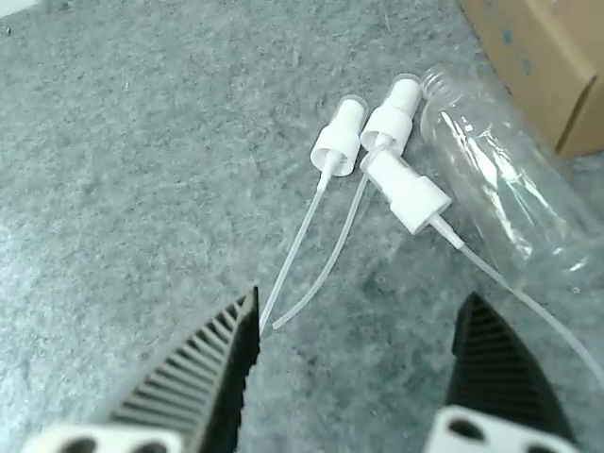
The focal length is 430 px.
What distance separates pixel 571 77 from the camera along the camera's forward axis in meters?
0.173

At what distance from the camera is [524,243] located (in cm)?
18.9

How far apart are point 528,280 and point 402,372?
66mm

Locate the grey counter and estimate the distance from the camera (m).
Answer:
(142,188), 0.259 m

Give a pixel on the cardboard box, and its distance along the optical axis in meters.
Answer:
[539,57], 0.193 meters

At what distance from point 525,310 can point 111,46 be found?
0.344 metres

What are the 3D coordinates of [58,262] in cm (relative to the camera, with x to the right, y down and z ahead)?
(-14.0, 2.0, 24.7)

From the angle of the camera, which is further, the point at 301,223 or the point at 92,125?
the point at 92,125

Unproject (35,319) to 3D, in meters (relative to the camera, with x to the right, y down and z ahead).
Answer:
(-0.144, 0.050, 0.232)

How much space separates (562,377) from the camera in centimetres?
16.2

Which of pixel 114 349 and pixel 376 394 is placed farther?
pixel 114 349

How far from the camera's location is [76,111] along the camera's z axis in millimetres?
312

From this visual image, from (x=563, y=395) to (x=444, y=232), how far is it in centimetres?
7.8

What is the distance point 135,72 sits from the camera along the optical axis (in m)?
0.317

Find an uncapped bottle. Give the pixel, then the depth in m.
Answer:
[500, 178], 0.206 m

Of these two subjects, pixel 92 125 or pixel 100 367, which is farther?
pixel 92 125

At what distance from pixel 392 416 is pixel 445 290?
0.058 m

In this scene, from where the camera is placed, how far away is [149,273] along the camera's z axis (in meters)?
0.228

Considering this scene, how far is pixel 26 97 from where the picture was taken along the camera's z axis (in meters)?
0.337

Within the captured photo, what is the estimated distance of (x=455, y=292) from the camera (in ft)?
0.612
